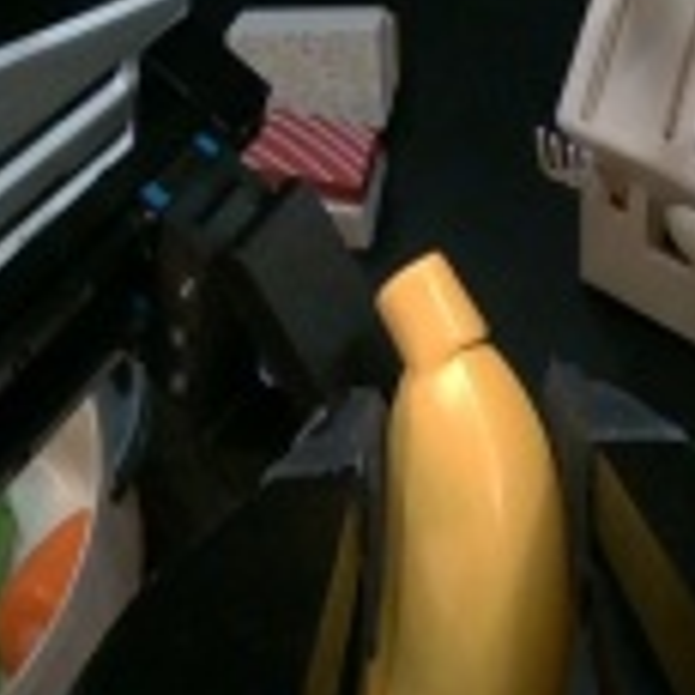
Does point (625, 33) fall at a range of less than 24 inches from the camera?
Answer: yes
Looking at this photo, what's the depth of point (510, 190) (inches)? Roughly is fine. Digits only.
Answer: 16
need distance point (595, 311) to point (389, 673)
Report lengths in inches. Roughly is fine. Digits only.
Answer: 10
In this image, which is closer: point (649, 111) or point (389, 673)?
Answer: point (389, 673)
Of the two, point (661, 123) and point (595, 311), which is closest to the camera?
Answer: point (661, 123)
